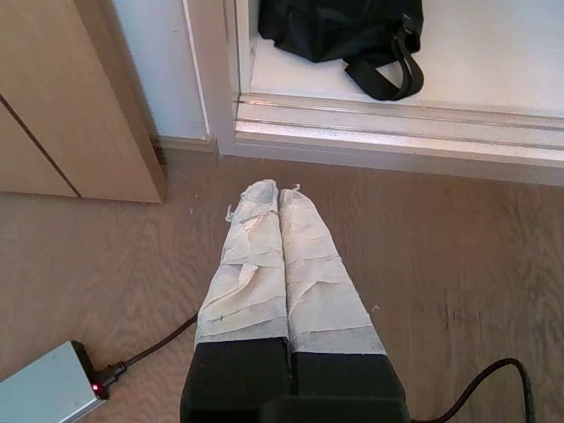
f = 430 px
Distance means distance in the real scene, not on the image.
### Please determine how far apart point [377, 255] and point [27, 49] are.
62.2 centimeters

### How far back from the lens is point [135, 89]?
66.1 centimeters

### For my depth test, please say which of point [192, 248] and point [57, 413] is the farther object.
point [192, 248]

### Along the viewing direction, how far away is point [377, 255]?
78.5 centimeters

